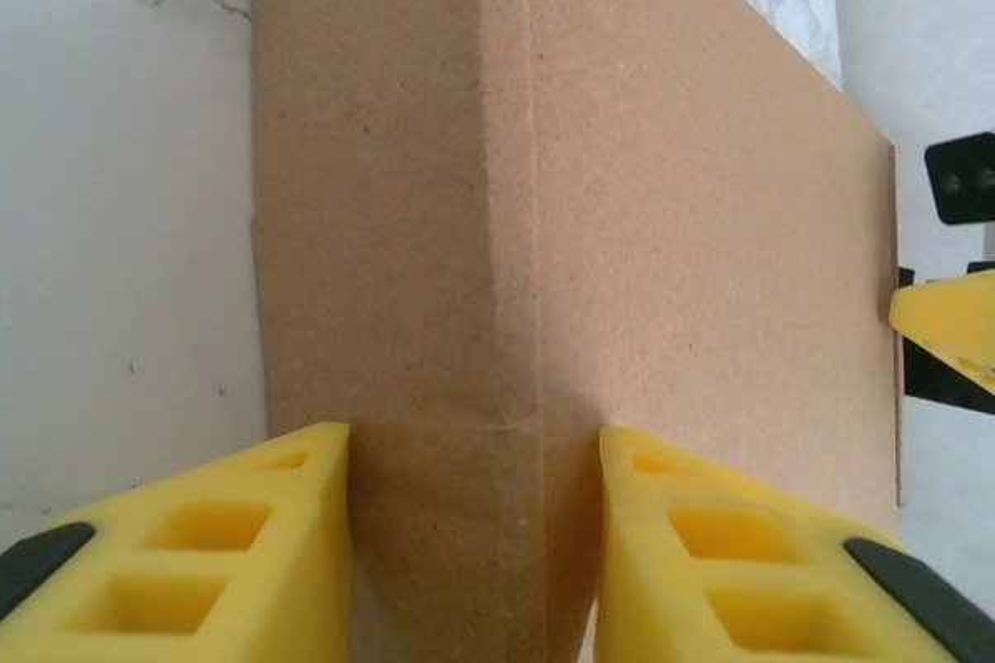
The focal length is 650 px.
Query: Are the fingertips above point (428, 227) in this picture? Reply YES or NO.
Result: NO
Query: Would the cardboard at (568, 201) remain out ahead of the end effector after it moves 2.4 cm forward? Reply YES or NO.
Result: NO
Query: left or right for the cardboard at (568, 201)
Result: right
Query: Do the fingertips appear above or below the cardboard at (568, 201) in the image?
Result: below
